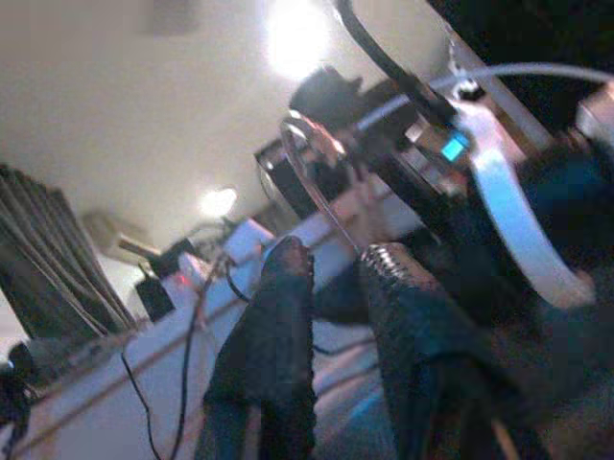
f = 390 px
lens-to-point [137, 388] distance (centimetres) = 53
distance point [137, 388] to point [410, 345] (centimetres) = 57
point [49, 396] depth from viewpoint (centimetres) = 53
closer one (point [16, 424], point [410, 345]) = point [410, 345]
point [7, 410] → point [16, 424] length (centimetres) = 3
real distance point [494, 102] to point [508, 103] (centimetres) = 4
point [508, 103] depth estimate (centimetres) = 55
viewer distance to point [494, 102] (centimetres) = 59
